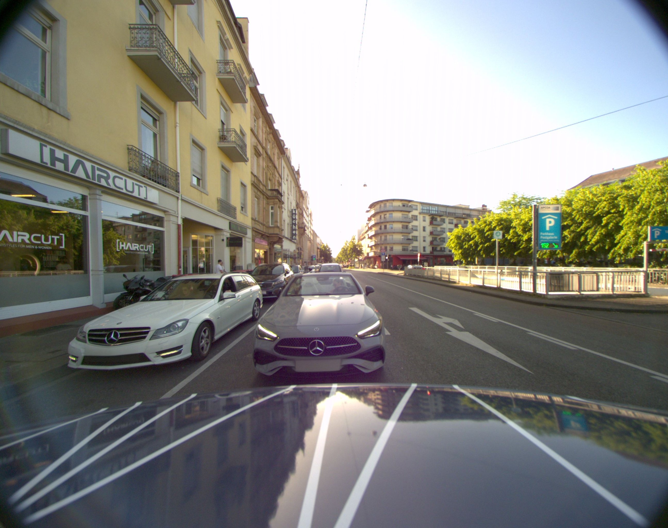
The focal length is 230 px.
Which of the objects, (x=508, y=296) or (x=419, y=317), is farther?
(x=508, y=296)

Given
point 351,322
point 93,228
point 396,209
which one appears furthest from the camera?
point 396,209

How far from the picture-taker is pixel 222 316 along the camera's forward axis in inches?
185

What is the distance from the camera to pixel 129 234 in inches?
436

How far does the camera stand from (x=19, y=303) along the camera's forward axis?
5.18 meters

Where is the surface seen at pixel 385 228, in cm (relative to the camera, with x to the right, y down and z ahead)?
(1305, -975, 6047)

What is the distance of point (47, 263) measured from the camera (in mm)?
9522

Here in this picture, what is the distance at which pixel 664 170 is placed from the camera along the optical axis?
14345 millimetres

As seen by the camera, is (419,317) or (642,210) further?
(642,210)

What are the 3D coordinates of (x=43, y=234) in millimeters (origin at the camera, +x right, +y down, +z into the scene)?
(-11984, -1329, 9639)

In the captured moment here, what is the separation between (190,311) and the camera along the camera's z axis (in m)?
4.25

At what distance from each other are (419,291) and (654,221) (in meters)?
13.8

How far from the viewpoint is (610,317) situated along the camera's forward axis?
284 inches

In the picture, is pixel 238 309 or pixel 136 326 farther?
pixel 238 309

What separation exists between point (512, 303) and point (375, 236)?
2288 inches

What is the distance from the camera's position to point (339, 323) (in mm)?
3234

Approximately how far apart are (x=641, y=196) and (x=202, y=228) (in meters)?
26.4

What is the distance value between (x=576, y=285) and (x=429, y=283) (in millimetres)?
9516

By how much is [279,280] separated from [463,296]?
9.21 m

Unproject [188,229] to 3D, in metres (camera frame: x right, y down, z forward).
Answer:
(-8.35, -2.11, 13.32)

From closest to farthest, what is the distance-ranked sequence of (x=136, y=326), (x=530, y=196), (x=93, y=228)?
(x=136, y=326), (x=93, y=228), (x=530, y=196)

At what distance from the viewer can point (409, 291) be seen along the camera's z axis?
1345 cm

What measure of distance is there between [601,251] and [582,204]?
12.8ft
